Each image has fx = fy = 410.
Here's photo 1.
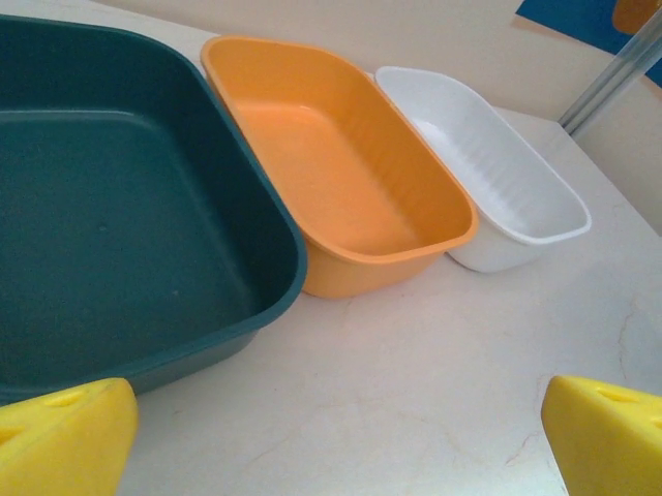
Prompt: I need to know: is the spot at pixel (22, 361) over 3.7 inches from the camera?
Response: yes

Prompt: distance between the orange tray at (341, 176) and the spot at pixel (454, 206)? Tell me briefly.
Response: About 4 inches, straight-line.

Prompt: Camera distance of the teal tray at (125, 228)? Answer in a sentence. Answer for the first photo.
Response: I'd estimate 10 inches.

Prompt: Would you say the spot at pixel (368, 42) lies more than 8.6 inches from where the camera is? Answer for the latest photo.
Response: yes

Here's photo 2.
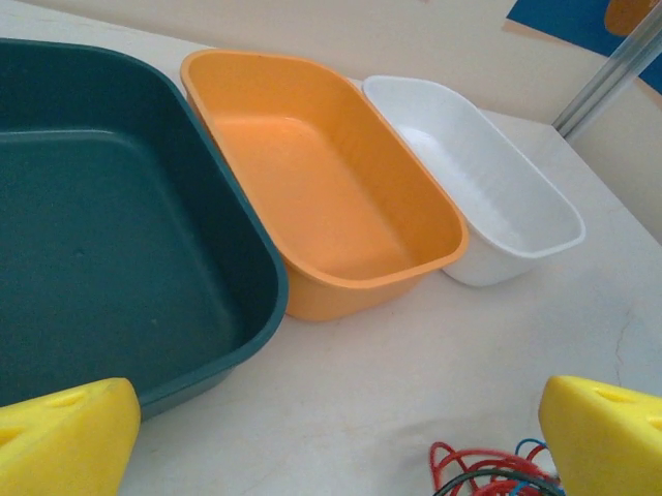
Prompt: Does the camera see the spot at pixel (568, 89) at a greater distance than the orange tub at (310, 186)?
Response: yes

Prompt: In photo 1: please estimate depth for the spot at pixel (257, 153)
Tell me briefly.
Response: Around 10 inches.

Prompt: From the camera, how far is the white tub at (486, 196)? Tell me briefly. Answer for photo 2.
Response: About 18 inches from the camera.

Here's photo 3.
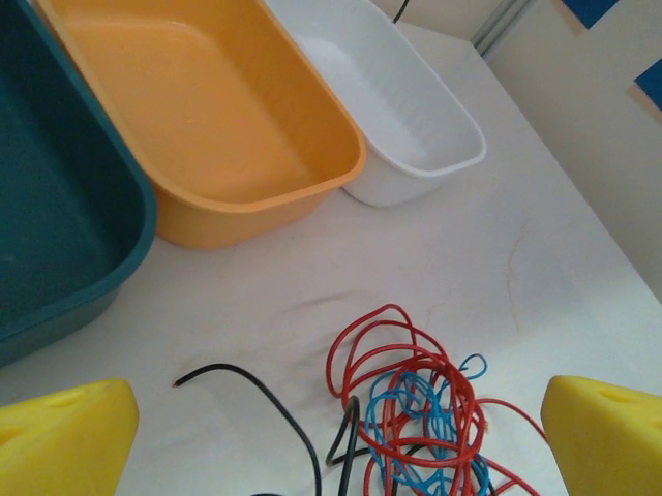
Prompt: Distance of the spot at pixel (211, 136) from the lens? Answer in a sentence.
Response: The depth is 12 inches.

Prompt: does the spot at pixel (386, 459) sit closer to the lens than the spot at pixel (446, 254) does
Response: yes

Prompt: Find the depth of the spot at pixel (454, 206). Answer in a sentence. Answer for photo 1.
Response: I'd say 13 inches.

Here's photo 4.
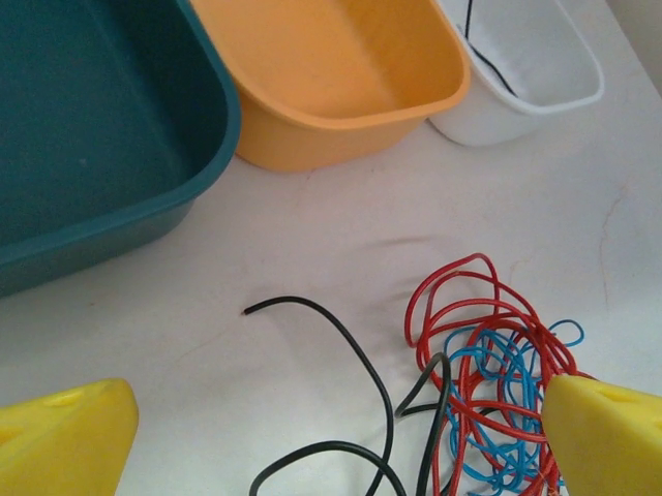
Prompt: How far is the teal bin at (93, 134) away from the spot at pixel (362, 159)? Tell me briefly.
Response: Just about 6 inches.

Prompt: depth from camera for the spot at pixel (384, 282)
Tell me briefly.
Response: About 10 inches.

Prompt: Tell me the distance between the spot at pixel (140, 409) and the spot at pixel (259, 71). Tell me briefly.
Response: Estimated: 8 inches.

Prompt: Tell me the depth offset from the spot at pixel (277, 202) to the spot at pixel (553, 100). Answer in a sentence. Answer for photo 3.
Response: It's 18 inches farther away.

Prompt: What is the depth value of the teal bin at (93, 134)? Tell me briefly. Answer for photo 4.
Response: Estimated at 8 inches.

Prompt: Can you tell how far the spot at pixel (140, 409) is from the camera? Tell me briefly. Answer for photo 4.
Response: 7 inches from the camera.

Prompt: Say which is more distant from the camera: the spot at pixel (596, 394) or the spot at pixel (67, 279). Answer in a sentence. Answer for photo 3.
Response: My answer is the spot at pixel (67, 279).

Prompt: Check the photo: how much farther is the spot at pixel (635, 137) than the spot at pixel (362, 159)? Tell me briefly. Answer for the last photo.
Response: About 8 inches.

